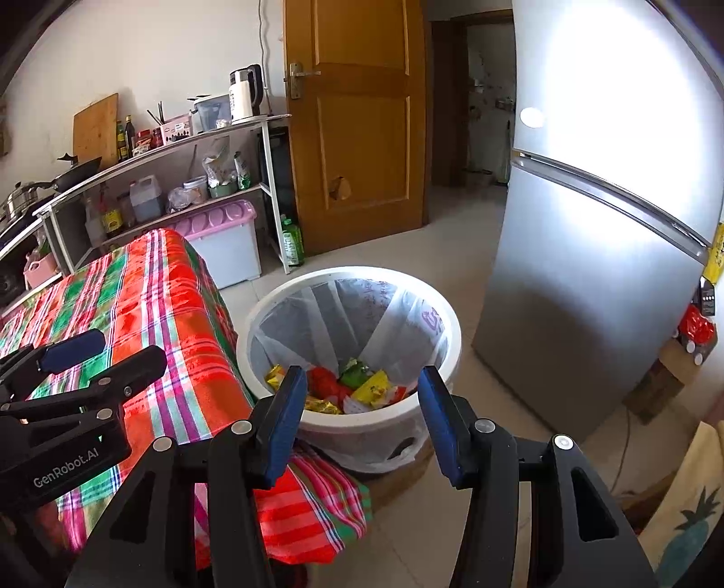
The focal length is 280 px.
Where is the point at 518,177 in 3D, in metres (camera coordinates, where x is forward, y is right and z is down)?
(0.487, 0.343, -0.276)

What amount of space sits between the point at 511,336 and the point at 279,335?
585 mm

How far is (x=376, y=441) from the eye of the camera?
24.1cm

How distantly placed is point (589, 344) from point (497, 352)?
0.30 m

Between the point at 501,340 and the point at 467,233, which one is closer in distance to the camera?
the point at 501,340

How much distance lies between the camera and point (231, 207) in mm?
1182

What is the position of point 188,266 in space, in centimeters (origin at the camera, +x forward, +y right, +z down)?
(35.4, -25.4, -5.6)

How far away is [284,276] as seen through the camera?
126.0cm

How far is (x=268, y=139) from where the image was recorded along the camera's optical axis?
90.1 cm

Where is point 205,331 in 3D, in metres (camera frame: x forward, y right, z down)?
(0.234, -0.146, 0.025)

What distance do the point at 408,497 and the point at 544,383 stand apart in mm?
435

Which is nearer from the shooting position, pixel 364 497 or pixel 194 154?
pixel 364 497

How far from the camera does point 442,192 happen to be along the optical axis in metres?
2.36

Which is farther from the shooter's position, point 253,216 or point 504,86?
point 504,86

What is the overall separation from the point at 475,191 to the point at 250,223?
233.9 cm

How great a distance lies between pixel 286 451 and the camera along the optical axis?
0.264ft

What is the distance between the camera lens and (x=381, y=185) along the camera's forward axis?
1382 millimetres

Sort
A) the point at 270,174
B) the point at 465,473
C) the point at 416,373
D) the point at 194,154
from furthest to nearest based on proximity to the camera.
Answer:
the point at 194,154 → the point at 270,174 → the point at 416,373 → the point at 465,473

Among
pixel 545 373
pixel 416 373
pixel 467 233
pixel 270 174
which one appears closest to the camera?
pixel 416 373

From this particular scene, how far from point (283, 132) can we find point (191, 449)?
1543 millimetres

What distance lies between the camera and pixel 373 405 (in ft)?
1.13

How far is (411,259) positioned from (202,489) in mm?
1334

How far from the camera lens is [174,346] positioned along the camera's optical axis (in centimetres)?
20.7
